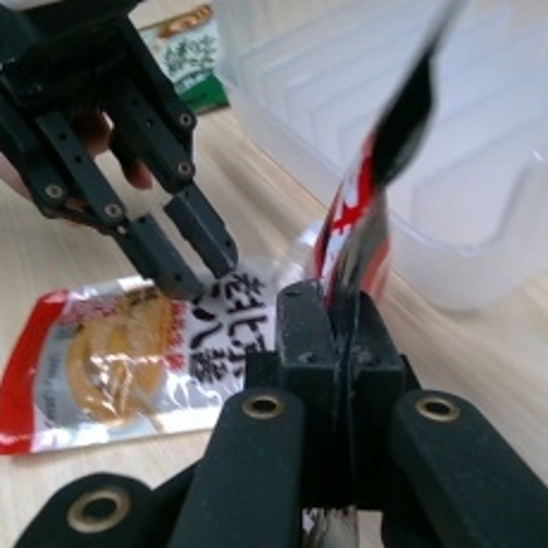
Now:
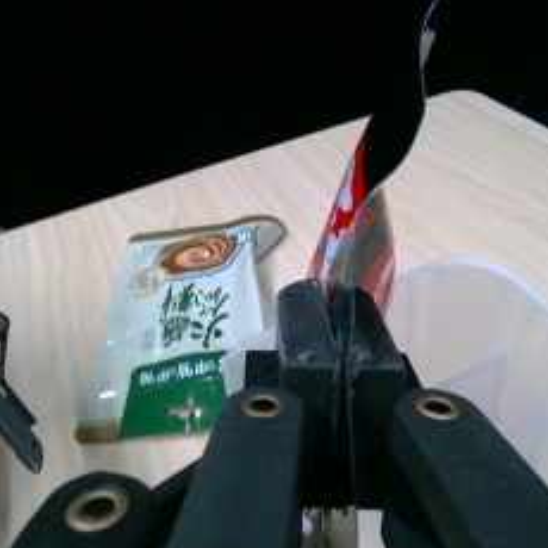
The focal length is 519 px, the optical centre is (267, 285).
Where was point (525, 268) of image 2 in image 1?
out of view
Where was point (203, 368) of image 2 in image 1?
[201, 76]
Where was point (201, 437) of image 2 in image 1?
[206, 114]
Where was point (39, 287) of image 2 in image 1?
hidden
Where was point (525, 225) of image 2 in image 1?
out of view
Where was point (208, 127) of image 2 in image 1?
out of view
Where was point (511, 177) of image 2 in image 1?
out of view
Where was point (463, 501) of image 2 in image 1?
on the gripper
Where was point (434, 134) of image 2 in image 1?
out of view
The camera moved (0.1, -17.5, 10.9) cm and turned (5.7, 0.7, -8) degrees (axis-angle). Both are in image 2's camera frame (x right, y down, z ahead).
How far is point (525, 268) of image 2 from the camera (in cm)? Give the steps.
Same point in image 1: out of view, so can't triangulate
Depth by eye ≈ 34.7 cm
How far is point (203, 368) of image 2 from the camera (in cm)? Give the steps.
Same point in image 1: (201, 76)
Lens distortion: small
With the camera's turn undone = (201, 76) rotated by (-5.7, -0.7, 8) degrees = (222, 126)
Disparity in y = 126 - 368 = -242 px
Pixels from centre = 126 - 285 = -159 px
Depth = (focal length * move down - pixels from centre * move ahead) / disparity = (519 * (-17.5) - (-159) * 10.9) / (-242) = (-9082.5 - (-1733.1)) / (-242) = -7349.4 / (-242) = 30.4 cm
